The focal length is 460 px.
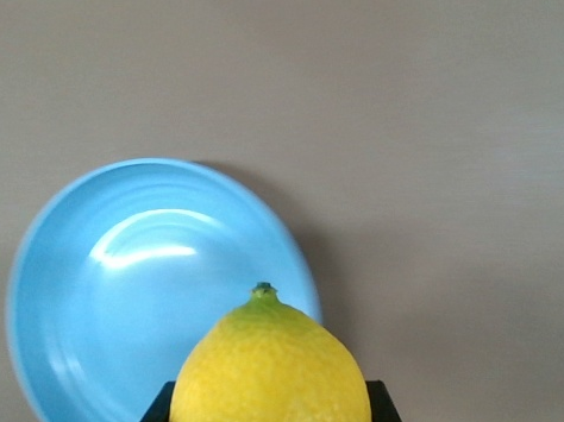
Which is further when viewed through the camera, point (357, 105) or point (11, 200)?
point (11, 200)

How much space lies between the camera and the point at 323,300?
26.4 cm

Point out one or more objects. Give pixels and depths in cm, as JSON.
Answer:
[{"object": "blue plate", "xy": [150, 288], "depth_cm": 28.6}, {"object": "lemon", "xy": [271, 413], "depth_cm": 10.6}]

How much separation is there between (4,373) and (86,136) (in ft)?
0.590

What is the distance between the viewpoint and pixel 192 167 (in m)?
0.257

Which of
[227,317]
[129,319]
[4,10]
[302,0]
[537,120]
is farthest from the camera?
[4,10]

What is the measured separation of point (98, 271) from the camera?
295mm

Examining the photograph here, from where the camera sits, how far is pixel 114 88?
297mm

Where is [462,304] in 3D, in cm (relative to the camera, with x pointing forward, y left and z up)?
(24.4, -9.8, -5.1)

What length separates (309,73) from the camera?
0.264m

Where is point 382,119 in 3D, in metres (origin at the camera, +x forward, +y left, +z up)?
(0.253, -0.055, 0.050)

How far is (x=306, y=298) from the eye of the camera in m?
0.244

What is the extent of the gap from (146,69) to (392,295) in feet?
0.658

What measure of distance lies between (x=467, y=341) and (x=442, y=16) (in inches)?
6.93

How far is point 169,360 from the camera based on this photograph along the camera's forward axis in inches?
11.13

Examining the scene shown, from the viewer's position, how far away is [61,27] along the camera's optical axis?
0.307 meters

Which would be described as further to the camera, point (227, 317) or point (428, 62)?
point (428, 62)

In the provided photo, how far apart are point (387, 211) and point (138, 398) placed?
19.2 centimetres
